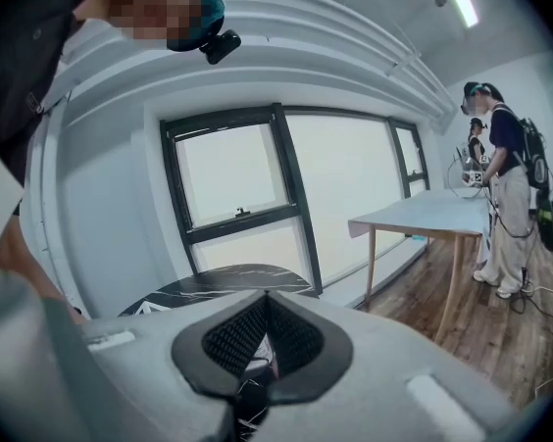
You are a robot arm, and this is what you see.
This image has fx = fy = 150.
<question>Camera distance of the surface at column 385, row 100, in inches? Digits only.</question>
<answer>44.9</answer>
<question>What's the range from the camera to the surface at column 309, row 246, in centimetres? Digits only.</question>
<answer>120.1</answer>
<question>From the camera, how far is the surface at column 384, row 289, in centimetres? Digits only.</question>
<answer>122.3</answer>
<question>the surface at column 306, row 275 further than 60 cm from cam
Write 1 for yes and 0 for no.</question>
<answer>1</answer>
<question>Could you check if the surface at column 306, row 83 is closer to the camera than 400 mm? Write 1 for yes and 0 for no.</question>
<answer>0</answer>
